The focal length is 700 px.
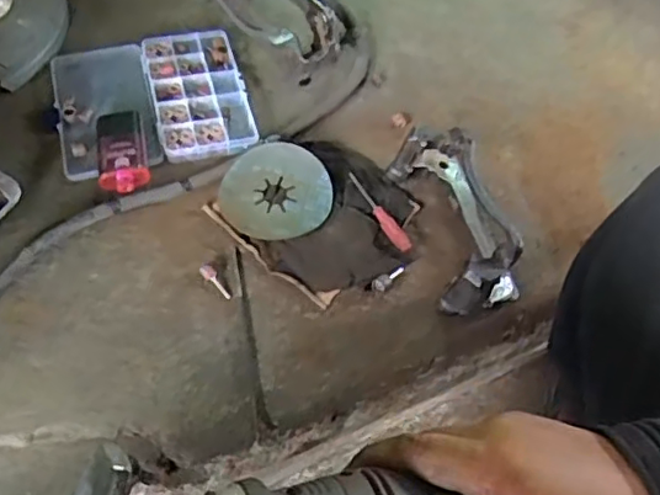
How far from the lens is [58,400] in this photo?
561 millimetres

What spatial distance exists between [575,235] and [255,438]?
385mm

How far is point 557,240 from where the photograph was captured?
709 millimetres

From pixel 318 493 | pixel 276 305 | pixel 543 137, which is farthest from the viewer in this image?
pixel 543 137

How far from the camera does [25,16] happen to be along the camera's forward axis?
76.2cm

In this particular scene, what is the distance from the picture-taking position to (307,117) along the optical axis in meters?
0.752

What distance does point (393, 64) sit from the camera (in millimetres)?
832

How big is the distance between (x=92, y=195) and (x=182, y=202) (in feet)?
0.286

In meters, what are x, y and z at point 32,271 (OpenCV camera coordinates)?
(-0.270, 0.022, 0.623)

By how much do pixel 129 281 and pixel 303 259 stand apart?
0.161 meters

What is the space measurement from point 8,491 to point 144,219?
0.868 ft

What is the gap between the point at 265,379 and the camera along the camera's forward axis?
58.8 centimetres

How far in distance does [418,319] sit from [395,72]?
1.093 feet

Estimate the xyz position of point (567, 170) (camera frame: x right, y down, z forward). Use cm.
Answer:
(25.5, -8.3, 75.6)

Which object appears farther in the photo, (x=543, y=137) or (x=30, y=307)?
(x=543, y=137)

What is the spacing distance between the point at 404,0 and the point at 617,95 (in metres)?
0.285

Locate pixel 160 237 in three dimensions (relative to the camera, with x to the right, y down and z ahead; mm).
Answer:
(-162, -10, 662)

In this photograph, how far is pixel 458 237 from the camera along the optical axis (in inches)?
27.55

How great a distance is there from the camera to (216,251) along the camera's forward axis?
657 mm

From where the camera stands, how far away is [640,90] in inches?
32.75

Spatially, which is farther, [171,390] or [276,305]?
[276,305]

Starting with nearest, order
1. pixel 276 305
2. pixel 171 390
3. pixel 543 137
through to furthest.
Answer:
pixel 171 390 < pixel 276 305 < pixel 543 137

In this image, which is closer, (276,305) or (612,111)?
(276,305)
